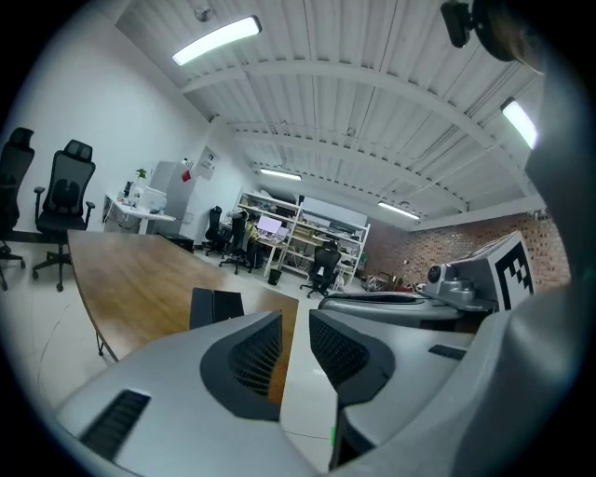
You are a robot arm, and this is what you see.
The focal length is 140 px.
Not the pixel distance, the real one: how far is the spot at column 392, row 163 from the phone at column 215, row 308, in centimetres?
287.7 cm
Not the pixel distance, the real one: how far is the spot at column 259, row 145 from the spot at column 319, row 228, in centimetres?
244.6 cm
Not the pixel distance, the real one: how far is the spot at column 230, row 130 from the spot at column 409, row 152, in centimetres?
337.9 cm
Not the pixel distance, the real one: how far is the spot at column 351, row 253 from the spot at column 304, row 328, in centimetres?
240.6 cm
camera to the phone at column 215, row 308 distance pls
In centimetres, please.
24.2 cm
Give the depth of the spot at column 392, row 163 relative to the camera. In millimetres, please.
1999 mm
